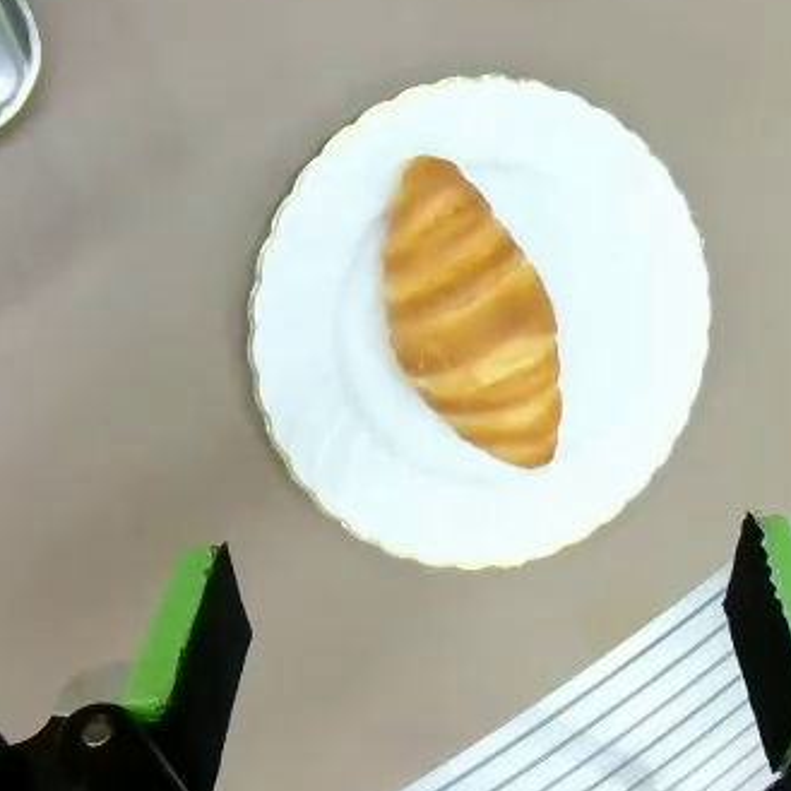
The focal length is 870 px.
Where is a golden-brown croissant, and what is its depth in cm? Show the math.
Position in the image: (472, 313)
Edge pixels: (460, 171), (478, 447)
Size in pixels = sqrt((478 - 460)**2 + (447 - 171)**2) = 277 px
Physical size ~ 12.0 cm
Depth = focal length * physical size / size in pixels = 870 * 12.0 / 277 = 37.7 cm
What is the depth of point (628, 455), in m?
0.417
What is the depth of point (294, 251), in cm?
35.8
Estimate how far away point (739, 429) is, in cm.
45.3
